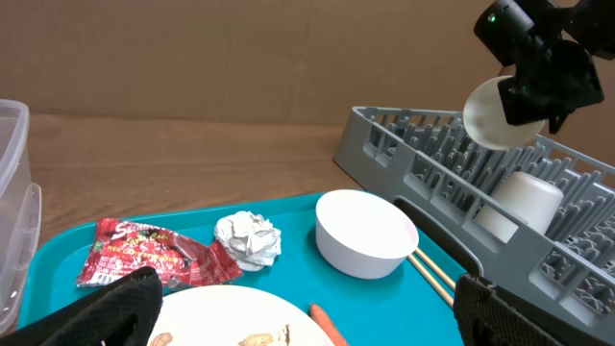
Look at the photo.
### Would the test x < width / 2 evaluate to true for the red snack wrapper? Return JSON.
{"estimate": "yes"}

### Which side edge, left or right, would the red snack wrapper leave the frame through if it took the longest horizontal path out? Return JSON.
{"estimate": "right"}

